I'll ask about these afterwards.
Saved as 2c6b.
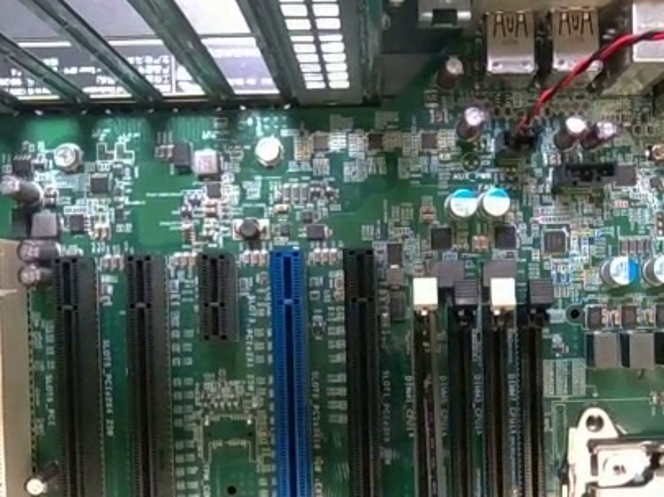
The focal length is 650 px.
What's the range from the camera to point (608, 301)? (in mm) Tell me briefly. Roughly 183 millimetres.
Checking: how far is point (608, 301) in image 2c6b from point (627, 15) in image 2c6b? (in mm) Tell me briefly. I get 78 millimetres.
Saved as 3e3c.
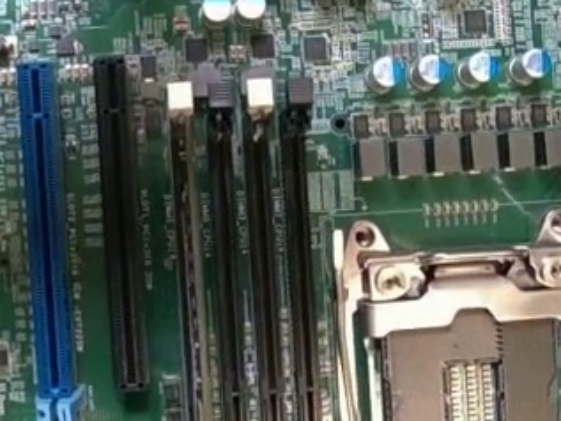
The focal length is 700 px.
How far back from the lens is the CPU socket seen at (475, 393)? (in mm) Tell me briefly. Roughly 204 millimetres.
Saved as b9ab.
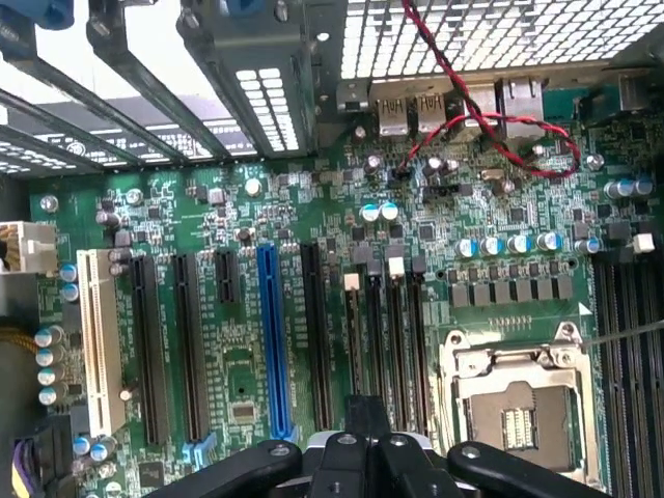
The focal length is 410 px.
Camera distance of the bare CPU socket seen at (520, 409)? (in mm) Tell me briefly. Roughly 199 millimetres from the viewpoint.
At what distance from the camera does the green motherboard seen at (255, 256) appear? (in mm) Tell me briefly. Roughly 200 millimetres.
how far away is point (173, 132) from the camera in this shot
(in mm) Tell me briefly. It's about 155 millimetres away.
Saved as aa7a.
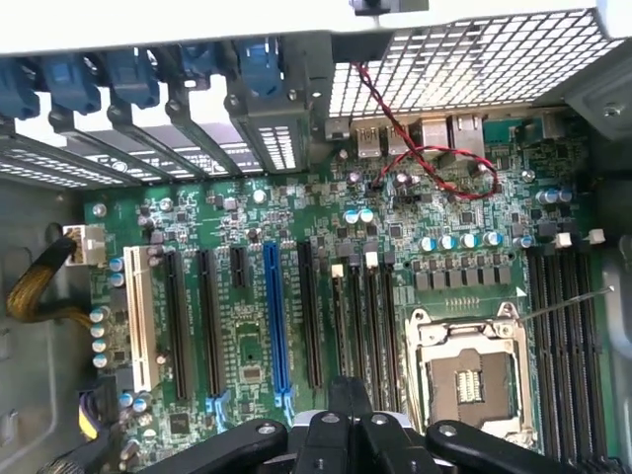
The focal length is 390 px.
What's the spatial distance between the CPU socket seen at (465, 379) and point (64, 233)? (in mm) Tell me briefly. Around 253 millimetres, point to point.
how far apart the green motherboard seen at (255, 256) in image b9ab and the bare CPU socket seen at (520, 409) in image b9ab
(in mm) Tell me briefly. roughly 150 millimetres
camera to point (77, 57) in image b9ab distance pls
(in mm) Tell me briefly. Roughly 96 millimetres from the viewpoint.
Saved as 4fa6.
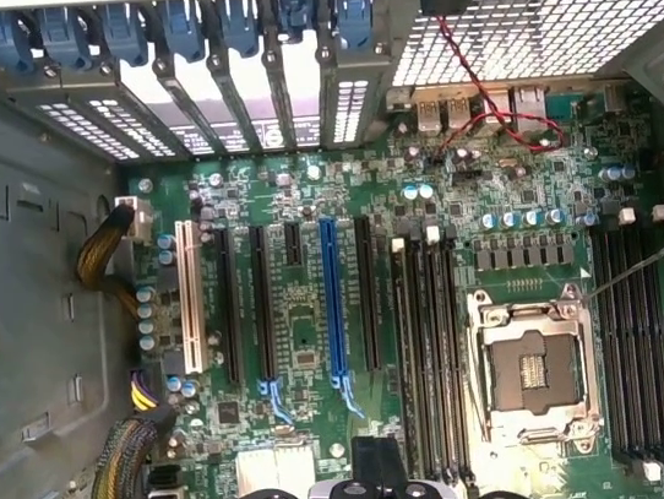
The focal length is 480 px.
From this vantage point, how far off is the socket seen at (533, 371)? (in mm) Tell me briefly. About 283 millimetres from the camera.
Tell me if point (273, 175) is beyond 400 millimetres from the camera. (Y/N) N.
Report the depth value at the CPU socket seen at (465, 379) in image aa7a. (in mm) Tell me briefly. Its depth is about 241 millimetres.
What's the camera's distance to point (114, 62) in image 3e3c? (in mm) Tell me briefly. 181 millimetres from the camera.
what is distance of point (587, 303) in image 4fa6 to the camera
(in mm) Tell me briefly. Maybe 287 millimetres.
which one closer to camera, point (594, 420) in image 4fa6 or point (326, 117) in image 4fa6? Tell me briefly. point (326, 117) in image 4fa6
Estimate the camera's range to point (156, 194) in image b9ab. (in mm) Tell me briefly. It's about 200 millimetres away.
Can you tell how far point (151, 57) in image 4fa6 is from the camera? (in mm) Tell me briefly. I'd estimate 181 millimetres.
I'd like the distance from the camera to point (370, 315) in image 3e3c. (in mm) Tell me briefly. That's 197 millimetres.
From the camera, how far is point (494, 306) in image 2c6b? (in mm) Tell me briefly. Somewhere near 168 millimetres.
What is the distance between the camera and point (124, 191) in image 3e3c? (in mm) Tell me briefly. Roughly 183 millimetres.
